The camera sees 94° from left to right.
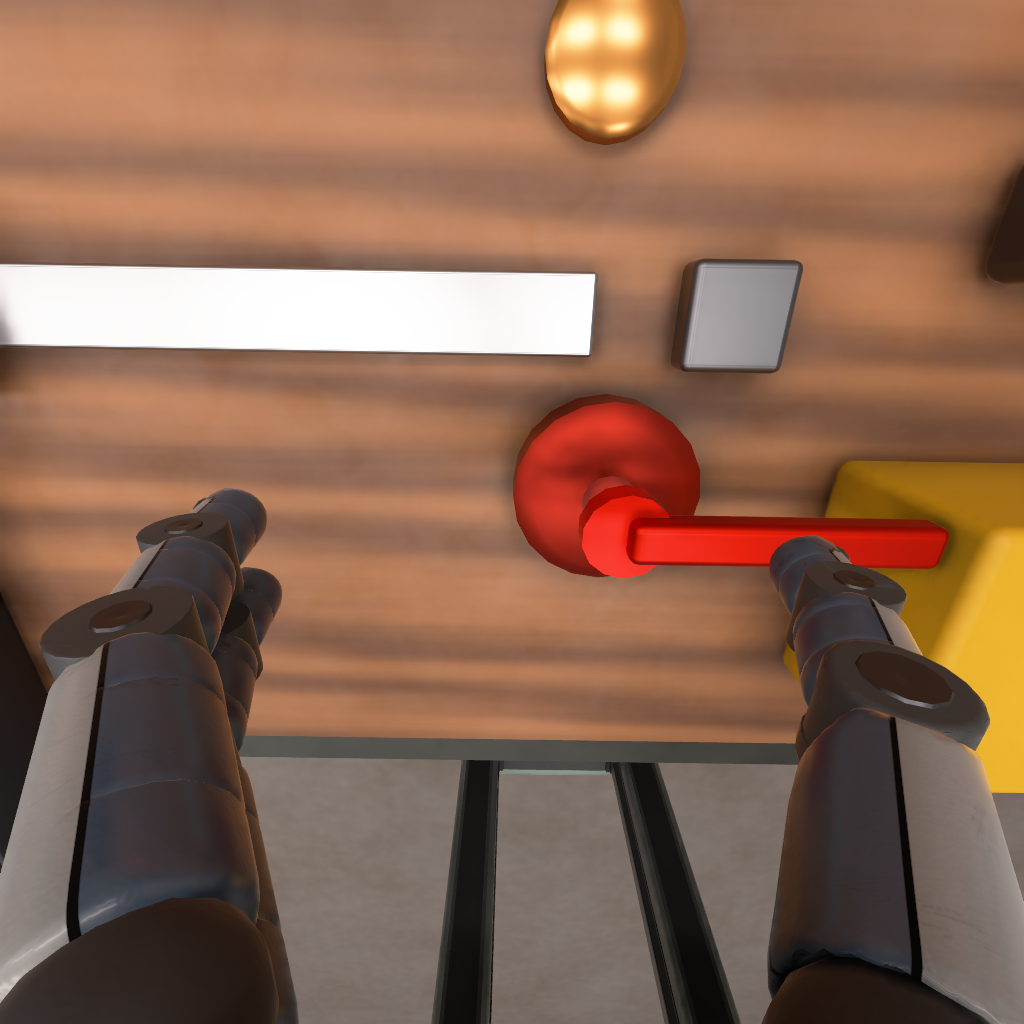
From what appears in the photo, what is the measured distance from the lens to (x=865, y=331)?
22.0 centimetres

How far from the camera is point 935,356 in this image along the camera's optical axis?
0.22 metres

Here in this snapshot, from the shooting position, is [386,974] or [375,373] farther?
[386,974]

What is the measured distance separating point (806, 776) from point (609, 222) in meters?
0.21

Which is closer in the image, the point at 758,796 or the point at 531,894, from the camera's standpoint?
the point at 758,796

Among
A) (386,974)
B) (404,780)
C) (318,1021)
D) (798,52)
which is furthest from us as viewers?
(318,1021)

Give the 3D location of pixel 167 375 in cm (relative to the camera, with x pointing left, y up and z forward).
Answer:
(16.6, 6.6, 22.8)

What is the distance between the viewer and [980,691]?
0.19 meters

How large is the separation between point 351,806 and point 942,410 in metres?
1.88

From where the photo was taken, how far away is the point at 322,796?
1.58m

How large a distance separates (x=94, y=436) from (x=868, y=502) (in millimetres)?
379

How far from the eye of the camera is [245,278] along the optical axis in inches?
7.99

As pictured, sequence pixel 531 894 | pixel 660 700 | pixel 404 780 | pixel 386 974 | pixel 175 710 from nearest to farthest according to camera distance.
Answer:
1. pixel 175 710
2. pixel 660 700
3. pixel 404 780
4. pixel 531 894
5. pixel 386 974

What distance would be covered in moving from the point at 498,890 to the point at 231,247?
86.47 inches

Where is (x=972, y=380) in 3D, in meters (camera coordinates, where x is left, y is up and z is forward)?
(-0.221, 0.063, 0.228)

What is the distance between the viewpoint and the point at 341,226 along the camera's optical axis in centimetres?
20.4

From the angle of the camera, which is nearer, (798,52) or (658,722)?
(798,52)

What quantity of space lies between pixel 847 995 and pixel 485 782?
108.0cm

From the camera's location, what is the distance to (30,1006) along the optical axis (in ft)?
0.10

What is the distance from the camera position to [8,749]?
280 mm

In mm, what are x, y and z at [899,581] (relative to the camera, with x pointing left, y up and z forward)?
(-165, -30, 202)

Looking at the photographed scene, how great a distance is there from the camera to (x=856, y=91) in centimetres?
18.6

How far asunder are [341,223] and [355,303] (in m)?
0.03
